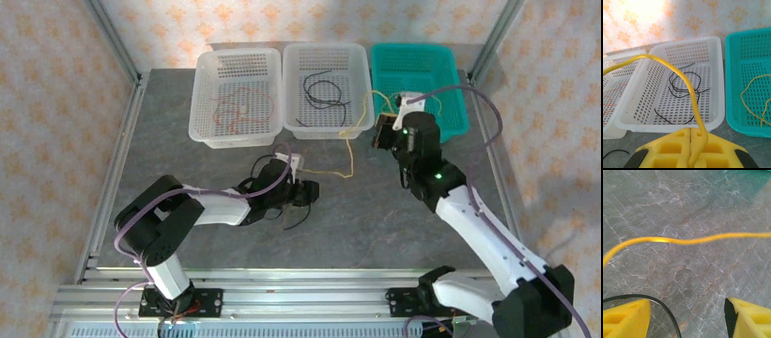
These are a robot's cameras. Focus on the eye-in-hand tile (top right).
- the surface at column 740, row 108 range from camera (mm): 369
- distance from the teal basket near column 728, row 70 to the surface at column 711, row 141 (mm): 297
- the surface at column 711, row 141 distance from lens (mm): 72
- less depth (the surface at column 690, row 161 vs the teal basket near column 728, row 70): surface at column 690, row 161
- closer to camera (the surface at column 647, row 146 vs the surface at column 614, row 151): surface at column 647, row 146
